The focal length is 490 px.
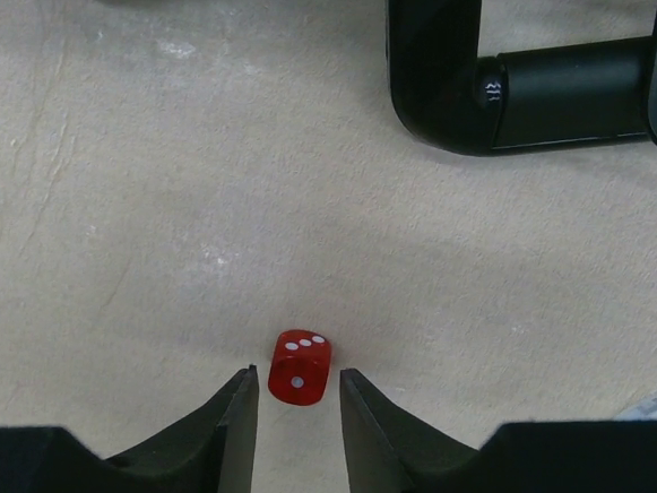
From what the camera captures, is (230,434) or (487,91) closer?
(230,434)

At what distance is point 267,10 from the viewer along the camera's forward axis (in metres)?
0.13

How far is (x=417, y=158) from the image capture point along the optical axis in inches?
5.61

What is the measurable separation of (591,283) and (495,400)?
0.159 feet

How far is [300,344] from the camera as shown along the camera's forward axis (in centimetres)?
15.2

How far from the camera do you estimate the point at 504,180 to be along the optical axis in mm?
143

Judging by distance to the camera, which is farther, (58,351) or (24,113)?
(58,351)

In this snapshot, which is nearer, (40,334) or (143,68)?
(143,68)

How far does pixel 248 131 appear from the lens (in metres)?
0.14

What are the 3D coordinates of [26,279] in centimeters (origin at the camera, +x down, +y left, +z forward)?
(1.1, 10.3, 16.1)

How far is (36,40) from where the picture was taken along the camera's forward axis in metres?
0.14

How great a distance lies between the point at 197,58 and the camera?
13.8 cm

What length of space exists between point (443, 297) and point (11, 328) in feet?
0.49

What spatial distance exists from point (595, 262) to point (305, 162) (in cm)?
9.1

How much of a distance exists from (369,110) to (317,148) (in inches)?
0.71

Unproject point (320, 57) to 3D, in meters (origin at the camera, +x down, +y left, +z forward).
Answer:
(-0.052, 0.002, 0.136)

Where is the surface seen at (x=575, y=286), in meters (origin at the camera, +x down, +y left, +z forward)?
(0.012, -0.074, 0.151)

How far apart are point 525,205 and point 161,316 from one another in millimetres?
120

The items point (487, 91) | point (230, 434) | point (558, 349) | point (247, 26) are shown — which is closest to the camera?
point (230, 434)

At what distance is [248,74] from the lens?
13.8 centimetres

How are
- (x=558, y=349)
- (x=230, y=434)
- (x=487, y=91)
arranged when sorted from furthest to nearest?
1. (x=558, y=349)
2. (x=487, y=91)
3. (x=230, y=434)

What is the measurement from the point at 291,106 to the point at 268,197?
0.089 ft

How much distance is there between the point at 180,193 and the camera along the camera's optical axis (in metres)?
0.15
